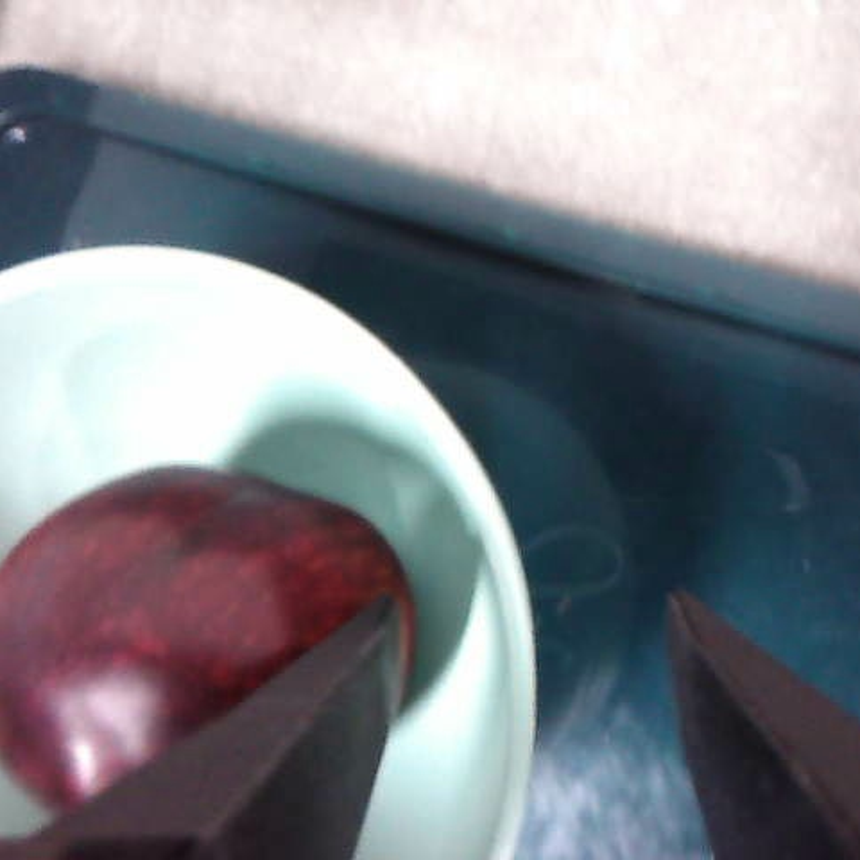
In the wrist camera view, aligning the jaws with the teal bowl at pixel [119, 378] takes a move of 7.0 cm left and 3.0 cm up.
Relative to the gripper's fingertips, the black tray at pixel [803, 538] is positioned 4.7 cm right, 0.2 cm up and 2.2 cm forward.
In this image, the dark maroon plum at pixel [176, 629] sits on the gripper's left.
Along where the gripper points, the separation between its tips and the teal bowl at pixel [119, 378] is 2.8 cm.
